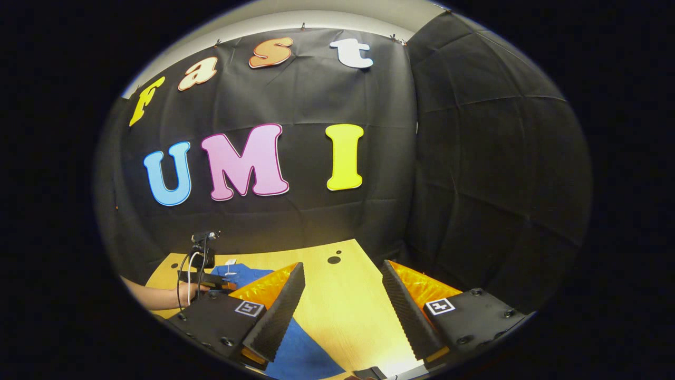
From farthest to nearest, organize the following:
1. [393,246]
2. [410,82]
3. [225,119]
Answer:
[393,246]
[410,82]
[225,119]

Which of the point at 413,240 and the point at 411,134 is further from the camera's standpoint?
the point at 413,240

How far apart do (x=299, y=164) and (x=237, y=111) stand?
361mm

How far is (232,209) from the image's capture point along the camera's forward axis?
60.1 cm

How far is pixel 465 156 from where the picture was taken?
46.6cm

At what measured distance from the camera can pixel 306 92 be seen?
1.754 ft

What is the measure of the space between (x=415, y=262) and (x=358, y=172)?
59.6 centimetres

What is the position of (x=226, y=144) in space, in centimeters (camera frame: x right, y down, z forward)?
(-43.1, -21.5, 51.4)

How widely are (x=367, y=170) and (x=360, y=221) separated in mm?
273

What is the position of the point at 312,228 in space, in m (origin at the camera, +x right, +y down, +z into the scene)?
(-0.119, 0.170, 0.730)

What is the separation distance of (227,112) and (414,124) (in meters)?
0.80

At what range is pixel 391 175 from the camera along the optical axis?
28.69 inches

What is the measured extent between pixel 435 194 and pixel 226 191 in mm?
864

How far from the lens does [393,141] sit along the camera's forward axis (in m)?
0.68

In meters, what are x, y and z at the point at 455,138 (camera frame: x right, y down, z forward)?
(0.437, -0.239, 0.492)

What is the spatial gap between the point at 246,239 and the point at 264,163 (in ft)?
1.32

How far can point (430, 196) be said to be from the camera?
26.14 inches

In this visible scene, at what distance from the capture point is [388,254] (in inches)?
34.79

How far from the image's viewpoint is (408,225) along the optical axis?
0.81 meters

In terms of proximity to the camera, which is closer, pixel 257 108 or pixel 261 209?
pixel 257 108

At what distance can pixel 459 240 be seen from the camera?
1.664 feet

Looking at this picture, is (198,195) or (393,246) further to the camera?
(393,246)

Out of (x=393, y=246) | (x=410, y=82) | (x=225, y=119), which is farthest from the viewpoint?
(x=393, y=246)
